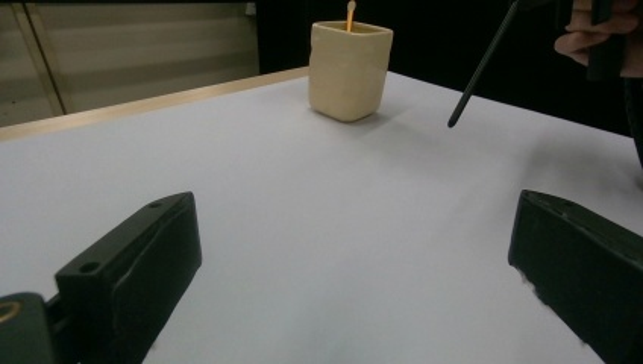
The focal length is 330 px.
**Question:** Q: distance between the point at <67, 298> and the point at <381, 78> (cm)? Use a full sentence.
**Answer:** The distance separating the point at <67, 298> and the point at <381, 78> is roughly 41.8 cm.

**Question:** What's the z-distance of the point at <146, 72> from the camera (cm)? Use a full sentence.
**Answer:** In this image, the depth of the point at <146, 72> is roughly 141.6 cm.

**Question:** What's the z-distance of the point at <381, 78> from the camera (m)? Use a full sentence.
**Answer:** The z-distance from the camera to the point at <381, 78> is 0.424 m.

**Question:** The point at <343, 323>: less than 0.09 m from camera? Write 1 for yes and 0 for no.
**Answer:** 0

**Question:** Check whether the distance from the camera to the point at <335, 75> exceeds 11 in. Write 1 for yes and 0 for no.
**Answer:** 1

